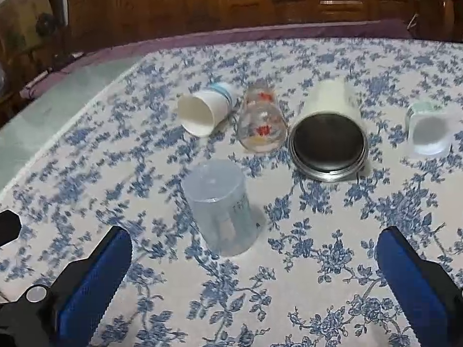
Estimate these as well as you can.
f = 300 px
- If the small pale green cup located at <429, 129> tows the cream steel-lined tumbler behind it, which way is the pair heading in the image, right or left?
Options: left | right
- right
- To nest the cream steel-lined tumbler onto the white paper cup located at <204, 111>, which horizontal direction must the cream steel-lined tumbler move as the camera sees it: right or left?
Options: left | right
- left
- If the small pale green cup located at <429, 129> drifted to the left in the image, would it gain clearance from the translucent plastic cup located at <222, 206>?
Options: no | yes
- no
